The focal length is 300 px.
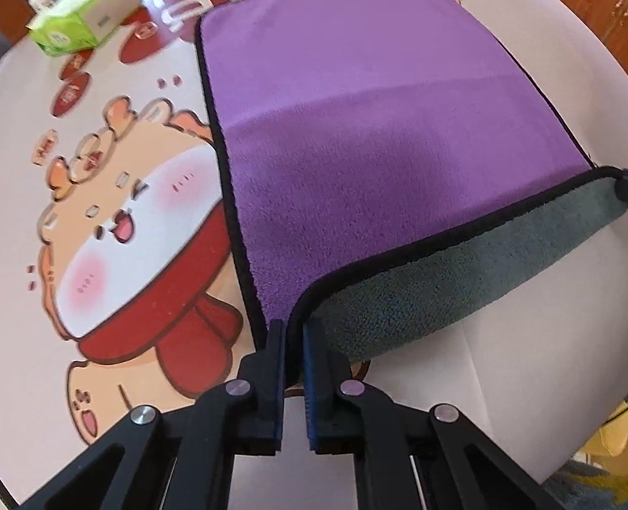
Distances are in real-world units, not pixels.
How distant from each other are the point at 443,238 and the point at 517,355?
94mm

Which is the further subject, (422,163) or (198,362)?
(422,163)

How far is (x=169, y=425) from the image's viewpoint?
0.206 ft

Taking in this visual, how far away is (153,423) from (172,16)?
1.207 feet

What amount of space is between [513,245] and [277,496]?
19.4 centimetres

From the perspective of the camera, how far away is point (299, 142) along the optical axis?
6.99 inches

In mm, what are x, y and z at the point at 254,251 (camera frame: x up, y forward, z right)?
(2, 162, -32)

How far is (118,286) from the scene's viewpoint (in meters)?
0.16

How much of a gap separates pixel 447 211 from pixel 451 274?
4.6 centimetres

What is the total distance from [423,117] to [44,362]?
12.82 inches

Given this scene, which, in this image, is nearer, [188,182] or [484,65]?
[188,182]

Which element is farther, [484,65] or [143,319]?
[484,65]

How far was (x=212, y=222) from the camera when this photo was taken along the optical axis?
0.561 ft

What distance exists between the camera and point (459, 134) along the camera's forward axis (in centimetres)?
18.1

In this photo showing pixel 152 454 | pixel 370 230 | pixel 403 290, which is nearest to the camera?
pixel 152 454

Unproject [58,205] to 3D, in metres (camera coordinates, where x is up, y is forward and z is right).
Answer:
(0.039, 0.176, -0.201)

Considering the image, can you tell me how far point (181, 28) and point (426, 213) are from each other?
28.8 centimetres

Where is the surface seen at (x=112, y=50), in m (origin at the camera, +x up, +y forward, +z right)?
(0.226, 0.221, -0.213)

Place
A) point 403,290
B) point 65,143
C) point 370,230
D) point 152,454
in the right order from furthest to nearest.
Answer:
1. point 65,143
2. point 370,230
3. point 403,290
4. point 152,454

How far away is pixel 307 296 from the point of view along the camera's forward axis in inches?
5.29

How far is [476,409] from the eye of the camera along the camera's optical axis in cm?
14.5

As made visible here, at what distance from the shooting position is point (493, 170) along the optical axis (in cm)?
17.4

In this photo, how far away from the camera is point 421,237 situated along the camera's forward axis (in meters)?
0.16
